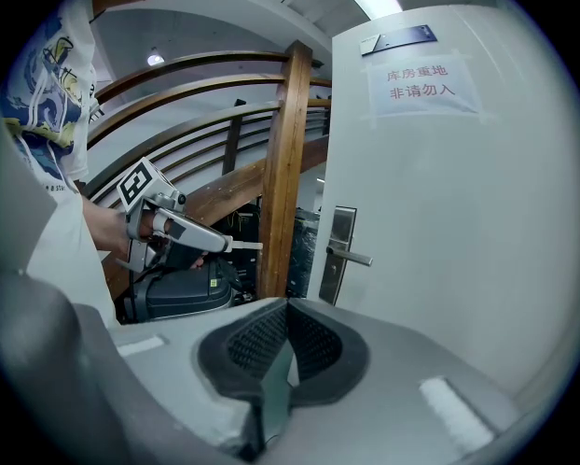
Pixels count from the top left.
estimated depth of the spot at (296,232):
123.7 cm
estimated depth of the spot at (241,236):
123.7 cm
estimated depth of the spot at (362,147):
34.7 cm
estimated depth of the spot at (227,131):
162.3 cm
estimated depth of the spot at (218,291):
62.6 cm
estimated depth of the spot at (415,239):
26.9 cm
